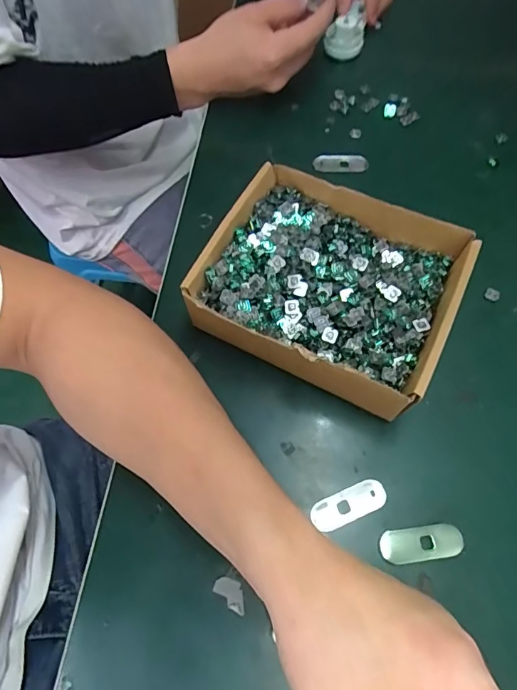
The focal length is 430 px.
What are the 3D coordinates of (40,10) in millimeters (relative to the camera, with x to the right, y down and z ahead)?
(-225, -346, 443)

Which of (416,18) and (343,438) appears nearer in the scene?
(343,438)

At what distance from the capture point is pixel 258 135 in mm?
428

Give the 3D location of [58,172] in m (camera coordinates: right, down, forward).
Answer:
(-0.249, -0.214, 0.531)

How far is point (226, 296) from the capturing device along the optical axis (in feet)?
0.959

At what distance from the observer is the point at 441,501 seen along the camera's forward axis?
27.0 centimetres

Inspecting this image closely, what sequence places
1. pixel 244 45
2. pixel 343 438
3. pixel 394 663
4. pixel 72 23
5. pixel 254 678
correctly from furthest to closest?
1. pixel 72 23
2. pixel 244 45
3. pixel 343 438
4. pixel 254 678
5. pixel 394 663

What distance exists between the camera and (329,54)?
459 millimetres

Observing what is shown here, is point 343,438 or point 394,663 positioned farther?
point 343,438

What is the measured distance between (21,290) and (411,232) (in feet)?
0.905

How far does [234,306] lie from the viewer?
29.0cm

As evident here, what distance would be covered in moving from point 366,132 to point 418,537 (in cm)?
36.0

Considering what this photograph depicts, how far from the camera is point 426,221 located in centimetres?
31.3

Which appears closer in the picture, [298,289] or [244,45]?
[298,289]

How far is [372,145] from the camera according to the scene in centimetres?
40.8

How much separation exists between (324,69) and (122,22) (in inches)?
11.41

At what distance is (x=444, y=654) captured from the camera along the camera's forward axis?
6.35 inches

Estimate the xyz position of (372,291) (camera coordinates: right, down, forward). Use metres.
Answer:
(0.084, -0.040, 0.317)

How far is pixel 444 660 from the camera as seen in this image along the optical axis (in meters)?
0.160

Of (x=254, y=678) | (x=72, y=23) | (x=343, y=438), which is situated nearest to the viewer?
(x=254, y=678)

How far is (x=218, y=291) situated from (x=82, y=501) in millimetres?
282

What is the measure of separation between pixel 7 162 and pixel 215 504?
50.5 cm

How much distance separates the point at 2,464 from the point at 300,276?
267mm
